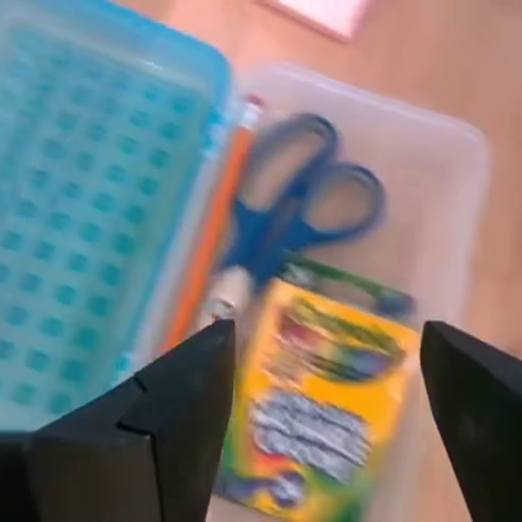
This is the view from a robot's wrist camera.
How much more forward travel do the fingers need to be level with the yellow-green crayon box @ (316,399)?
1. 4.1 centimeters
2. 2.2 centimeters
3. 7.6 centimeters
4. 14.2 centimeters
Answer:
3.
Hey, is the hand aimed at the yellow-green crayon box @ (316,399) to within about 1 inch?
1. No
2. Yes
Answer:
1.
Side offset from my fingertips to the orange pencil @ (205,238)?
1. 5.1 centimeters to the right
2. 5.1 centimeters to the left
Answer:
2.
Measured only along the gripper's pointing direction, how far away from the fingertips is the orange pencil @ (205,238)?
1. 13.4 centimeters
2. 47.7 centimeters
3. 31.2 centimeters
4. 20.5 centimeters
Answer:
1.
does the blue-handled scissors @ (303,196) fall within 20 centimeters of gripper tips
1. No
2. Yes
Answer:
2.
